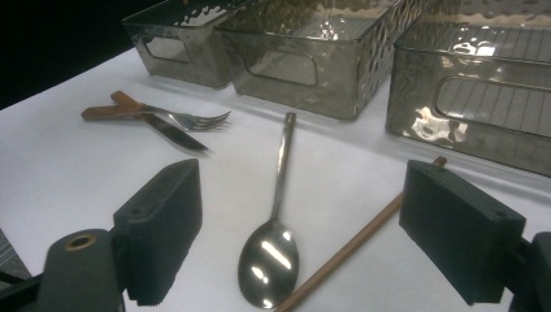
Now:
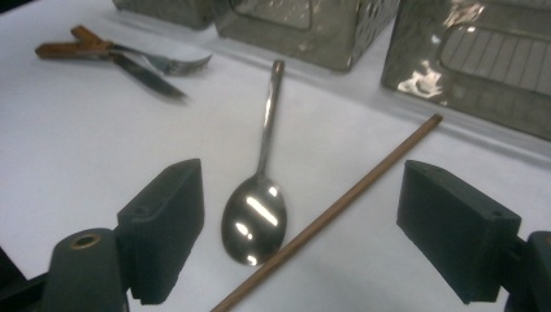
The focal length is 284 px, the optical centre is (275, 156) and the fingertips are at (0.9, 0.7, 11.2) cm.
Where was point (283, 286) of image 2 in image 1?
out of view
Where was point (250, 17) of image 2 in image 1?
[263, 76]
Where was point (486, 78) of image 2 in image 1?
[486, 123]
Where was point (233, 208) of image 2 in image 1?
[249, 253]
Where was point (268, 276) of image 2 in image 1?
out of view
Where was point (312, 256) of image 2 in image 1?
[324, 299]
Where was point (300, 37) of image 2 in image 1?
[309, 91]
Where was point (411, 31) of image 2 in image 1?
[408, 83]
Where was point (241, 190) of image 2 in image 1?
[256, 235]
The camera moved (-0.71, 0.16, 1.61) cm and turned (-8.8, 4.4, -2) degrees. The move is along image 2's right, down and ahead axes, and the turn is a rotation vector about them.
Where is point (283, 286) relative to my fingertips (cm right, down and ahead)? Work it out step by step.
In image 1: out of view, so can't triangulate
Estimated depth ≈ 14.1 cm
Right of the camera = (x - centre x) * depth / focal length = (283 - 275) * 14.1 / 284 = 0.4 cm
Down from the camera = (y - centre y) * depth / focal length = (286 - 156) * 14.1 / 284 = 6.5 cm
From the fingertips = (right, down, depth) - fingertips = (0.4, 6.5, 14.1) - (0.9, 0.7, 11.2) = (-0.5, 5.8, 2.9) cm
Would the fingertips close on that exact spot? no
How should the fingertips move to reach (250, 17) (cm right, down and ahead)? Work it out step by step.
In image 1: (263, 76)
Lens distortion: small
Corrected for the turn = (263, 76) rotated by (8.8, -4.4, 2) degrees = (243, 25)
Shift in y = 25 - 17 = 8 px, too small to triangulate
Estimated depth ≈ 25.3 cm
Right of the camera = (x - centre x) * depth / focal length = (250 - 275) * 25.3 / 284 = -2.2 cm
Down from the camera = (y - centre y) * depth / focal length = (17 - 156) * 25.3 / 284 = -12.4 cm
From the fingertips = (right, down, depth) - fingertips = (-2.2, -12.4, 25.3) - (0.9, 0.7, 11.2) = (-3.1, -13.1, 14.1) cm
Would the fingertips close on that exact spot? no
